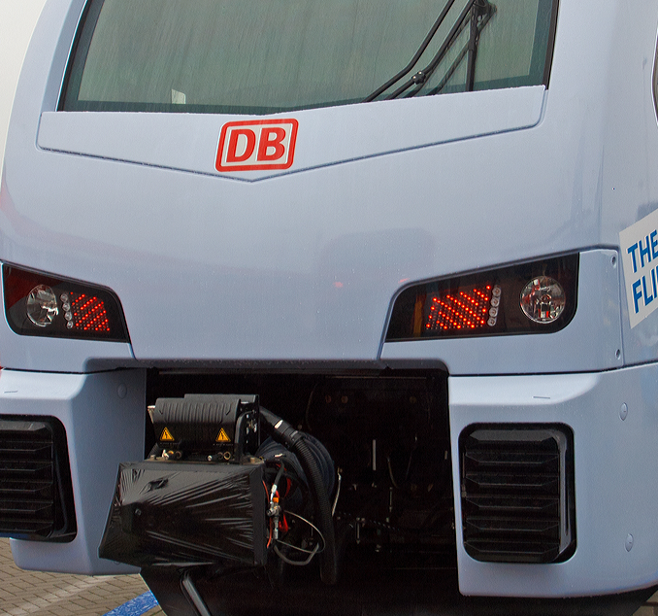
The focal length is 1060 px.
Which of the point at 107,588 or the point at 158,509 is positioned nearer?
the point at 158,509

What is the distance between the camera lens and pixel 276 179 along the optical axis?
10.1 feet

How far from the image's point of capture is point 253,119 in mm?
3218

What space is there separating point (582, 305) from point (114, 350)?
1404 mm

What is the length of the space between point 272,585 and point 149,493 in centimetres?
51

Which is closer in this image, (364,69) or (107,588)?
(364,69)

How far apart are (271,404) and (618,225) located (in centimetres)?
132

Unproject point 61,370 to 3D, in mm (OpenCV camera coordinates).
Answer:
(-817, 189, 3350)

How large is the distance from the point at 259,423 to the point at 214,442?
0.47 feet

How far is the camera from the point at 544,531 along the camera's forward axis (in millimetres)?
2829

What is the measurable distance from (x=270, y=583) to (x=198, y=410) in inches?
23.1

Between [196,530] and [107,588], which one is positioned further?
[107,588]

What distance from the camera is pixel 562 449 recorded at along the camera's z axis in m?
2.82

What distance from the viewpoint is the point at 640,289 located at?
306cm

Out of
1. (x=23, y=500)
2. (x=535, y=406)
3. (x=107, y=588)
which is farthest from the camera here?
(x=107, y=588)

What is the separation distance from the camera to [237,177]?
3.13 m

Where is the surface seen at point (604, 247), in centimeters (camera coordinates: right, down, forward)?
(76, -17, 290)

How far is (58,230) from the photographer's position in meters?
3.33

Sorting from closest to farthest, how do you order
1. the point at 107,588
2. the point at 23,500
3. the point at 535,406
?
the point at 535,406, the point at 23,500, the point at 107,588

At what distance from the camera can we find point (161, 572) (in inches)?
134

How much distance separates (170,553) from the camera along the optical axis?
3.07 meters

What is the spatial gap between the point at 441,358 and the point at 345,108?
0.80 metres

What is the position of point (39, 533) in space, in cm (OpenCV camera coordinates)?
(-87, 68, 334)
